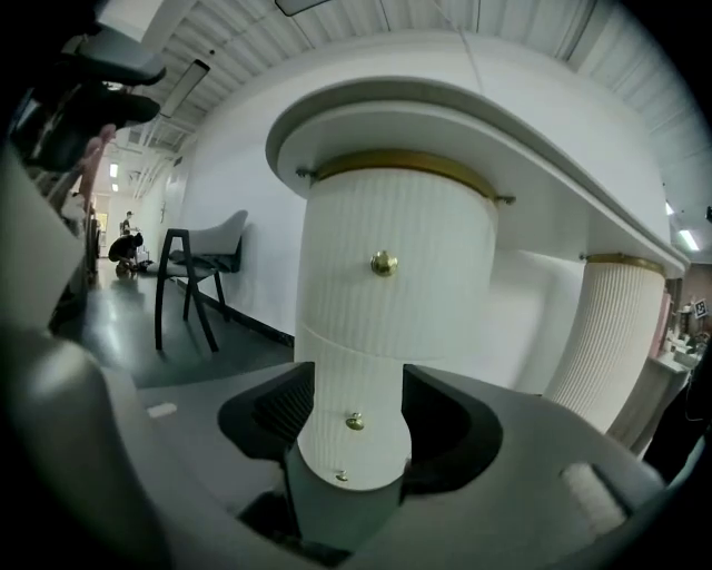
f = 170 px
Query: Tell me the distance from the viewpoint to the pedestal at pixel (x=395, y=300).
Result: 17.6 centimeters.
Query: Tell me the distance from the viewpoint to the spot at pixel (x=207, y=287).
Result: 113.7 centimeters.
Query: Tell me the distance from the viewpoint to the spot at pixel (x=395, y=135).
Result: 14.3 centimeters.
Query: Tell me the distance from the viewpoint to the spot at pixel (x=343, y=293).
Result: 19.2 centimeters.
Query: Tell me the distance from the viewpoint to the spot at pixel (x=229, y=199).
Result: 99.7 centimeters.
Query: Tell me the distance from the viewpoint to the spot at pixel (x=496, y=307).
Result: 56.1 centimeters.
